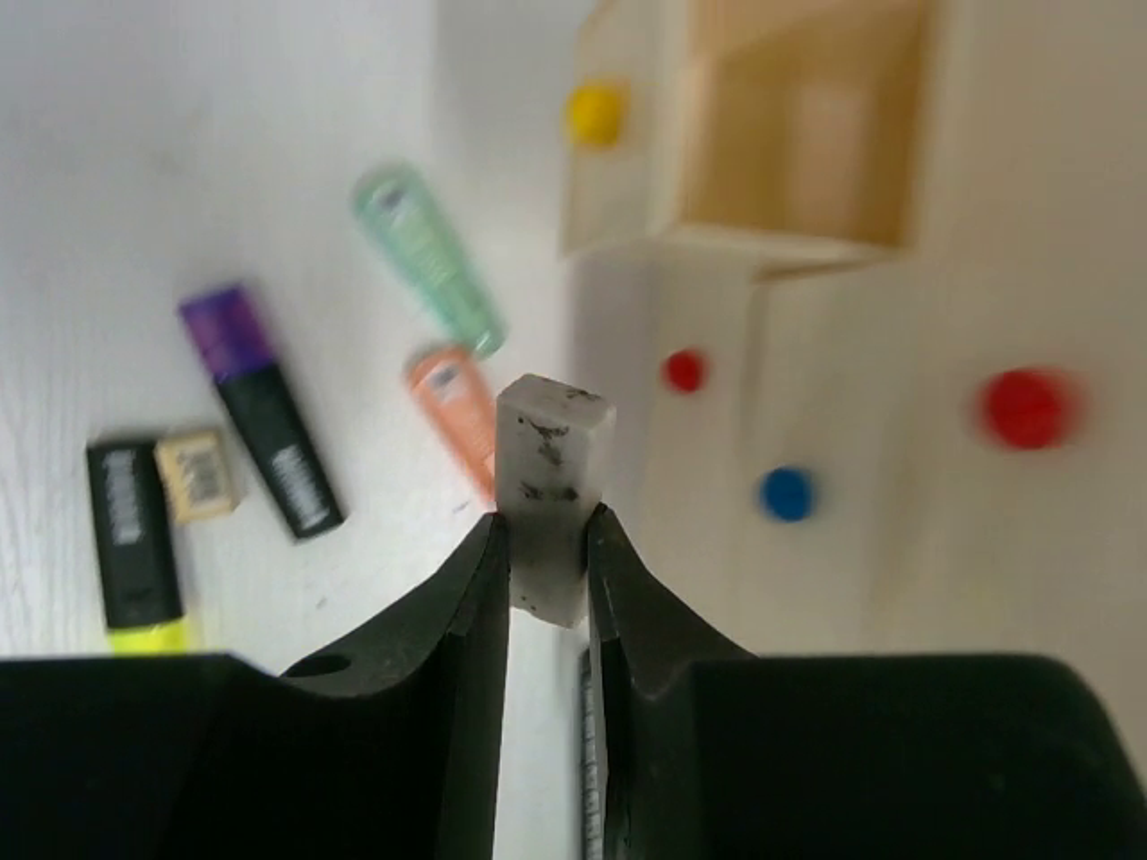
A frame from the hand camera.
The range from the camera to the green marker at [396, 206] is 28.3 cm.
Between the yellow knob at [595, 108] and the small white block at [556, 429], the lens is nearest to the small white block.
Measured across, the small white block at [556, 429] comes to 1.9 cm.
A gripper closing on the yellow knob at [595, 108] needs an opening of about 1.6 cm.
